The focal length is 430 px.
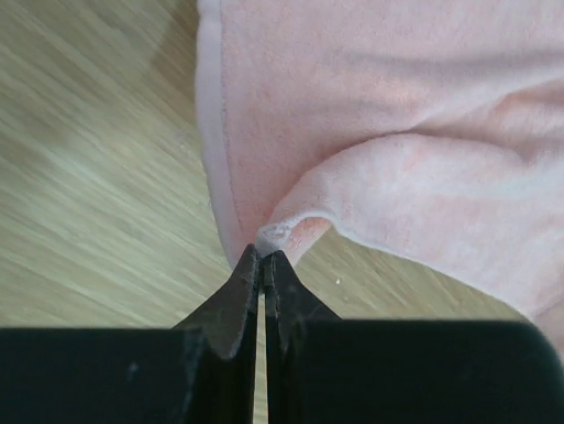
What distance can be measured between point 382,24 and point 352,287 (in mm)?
227

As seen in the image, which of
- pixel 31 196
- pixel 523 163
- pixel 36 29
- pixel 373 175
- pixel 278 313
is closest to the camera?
pixel 278 313

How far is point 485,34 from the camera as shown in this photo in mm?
342

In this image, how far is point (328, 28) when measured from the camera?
28.6cm

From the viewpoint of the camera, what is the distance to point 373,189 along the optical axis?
33.7 centimetres

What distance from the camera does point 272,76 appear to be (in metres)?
0.284

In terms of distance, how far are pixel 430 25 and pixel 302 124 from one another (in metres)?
0.123

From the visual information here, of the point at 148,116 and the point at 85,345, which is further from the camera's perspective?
the point at 148,116

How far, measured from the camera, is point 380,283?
0.421 meters

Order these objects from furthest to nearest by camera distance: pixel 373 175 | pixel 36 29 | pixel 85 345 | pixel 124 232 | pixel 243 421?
pixel 373 175
pixel 124 232
pixel 36 29
pixel 243 421
pixel 85 345

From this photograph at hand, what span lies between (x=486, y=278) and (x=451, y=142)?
0.193m

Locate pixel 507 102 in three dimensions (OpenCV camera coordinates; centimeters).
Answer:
(19.6, -9.5, 37.3)

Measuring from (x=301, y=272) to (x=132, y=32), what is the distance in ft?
0.733

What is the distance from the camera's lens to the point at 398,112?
0.329 m

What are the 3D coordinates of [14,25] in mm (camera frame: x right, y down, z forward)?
(-133, -93, 209)

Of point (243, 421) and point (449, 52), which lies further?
point (449, 52)

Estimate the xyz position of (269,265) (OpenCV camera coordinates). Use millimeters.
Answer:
(-3, 15, 122)

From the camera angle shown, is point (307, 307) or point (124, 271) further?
point (124, 271)

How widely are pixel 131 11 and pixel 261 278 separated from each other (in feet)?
0.614

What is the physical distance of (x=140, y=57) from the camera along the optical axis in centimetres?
24.1

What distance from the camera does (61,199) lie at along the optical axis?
0.252m

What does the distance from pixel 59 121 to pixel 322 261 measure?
229mm

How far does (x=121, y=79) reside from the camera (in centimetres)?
24.1
